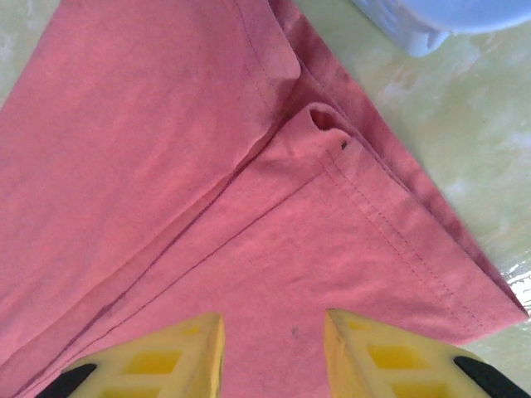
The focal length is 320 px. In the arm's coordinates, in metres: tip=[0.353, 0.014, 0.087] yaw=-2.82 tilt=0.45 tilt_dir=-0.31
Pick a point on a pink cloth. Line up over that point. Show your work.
Pink cloth: pixel (197, 163)
Where the gripper would land: (326, 248)
Gap right in the image ≈ -0.069 m
Gap up in the image ≈ 0.042 m
Image right, in the arm's axes = (cos(yaw), sin(yaw)) = (cos(-2.82), sin(-2.82)) = (-0.949, -0.316)
Image up, in the arm's axes = (-sin(yaw), cos(yaw)) = (0.316, -0.949)
Move = gap right × image right + gap up × image up = -0.069 × (-0.949, -0.316) + 0.042 × (0.316, -0.949) = (0.079, -0.018) m
Goal = tip + move = (0.353, 0.014) + (0.079, -0.018) = (0.432, -0.004) m
Length of the move = √(0.079² + (-0.018)²) = 0.081 m
Lined up before the move (within 0.02 m)? 0.081 ≥ 0.02, so no
